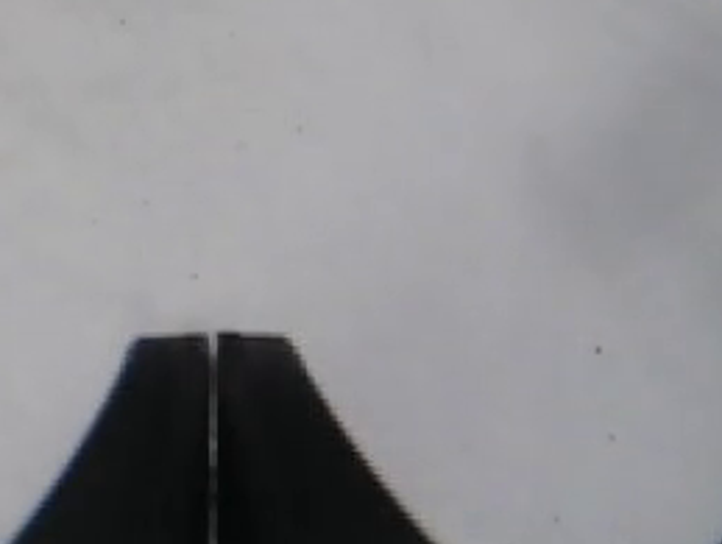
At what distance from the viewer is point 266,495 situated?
9.2 cm

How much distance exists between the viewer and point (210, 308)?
0.345 meters

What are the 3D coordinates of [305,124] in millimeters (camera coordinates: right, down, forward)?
(-15, -39, 370)

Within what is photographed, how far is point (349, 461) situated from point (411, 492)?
271 millimetres

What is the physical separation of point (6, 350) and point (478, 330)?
0.133 m

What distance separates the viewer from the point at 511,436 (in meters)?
0.385

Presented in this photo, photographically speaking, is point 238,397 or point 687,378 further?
point 687,378

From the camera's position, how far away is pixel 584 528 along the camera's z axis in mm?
391

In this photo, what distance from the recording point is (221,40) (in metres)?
0.361

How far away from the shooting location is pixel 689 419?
41.9 centimetres

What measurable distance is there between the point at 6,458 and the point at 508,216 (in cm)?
16.1

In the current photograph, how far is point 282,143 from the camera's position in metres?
0.365

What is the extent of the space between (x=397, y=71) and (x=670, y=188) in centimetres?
9.9

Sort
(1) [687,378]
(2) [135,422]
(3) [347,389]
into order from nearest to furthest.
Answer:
(2) [135,422]
(3) [347,389]
(1) [687,378]

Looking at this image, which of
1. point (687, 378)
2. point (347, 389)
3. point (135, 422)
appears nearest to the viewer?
point (135, 422)

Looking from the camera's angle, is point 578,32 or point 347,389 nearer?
point 347,389

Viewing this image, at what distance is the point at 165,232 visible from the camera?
1.122 feet

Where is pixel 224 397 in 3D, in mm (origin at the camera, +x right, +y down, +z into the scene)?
(-10, 9, 104)

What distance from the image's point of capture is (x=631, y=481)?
1.322 ft

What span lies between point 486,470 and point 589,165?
0.099 metres

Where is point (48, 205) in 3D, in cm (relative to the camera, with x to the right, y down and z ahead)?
(-7.5, -1.5, 32.7)

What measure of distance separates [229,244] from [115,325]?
1.51 inches
